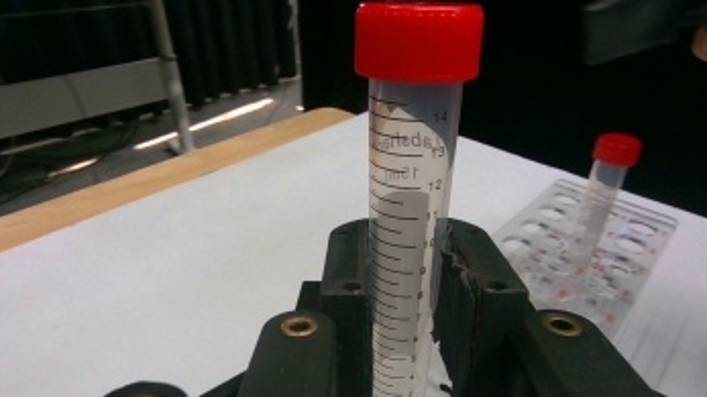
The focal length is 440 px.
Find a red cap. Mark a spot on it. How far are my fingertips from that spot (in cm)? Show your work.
Where the fingertips would meet: pixel (400, 272), depth: about 11.4 cm
Red cap: pixel (418, 41), depth: about 6.0 cm
Forward = object depth - fingertip depth = 6.0 - 11.4 = -5.4 cm
Right of the fingertips: about -0.2 cm
Down from the fingertips: about -3.5 cm
Distance = sqrt(forward^2 + right^2 + down^2) = sqrt((-5.4)^2 + (-0.2)^2 + (-3.5)^2) = 6.4 cm
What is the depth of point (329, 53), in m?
1.399
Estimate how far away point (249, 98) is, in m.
2.370
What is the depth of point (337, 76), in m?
1.425
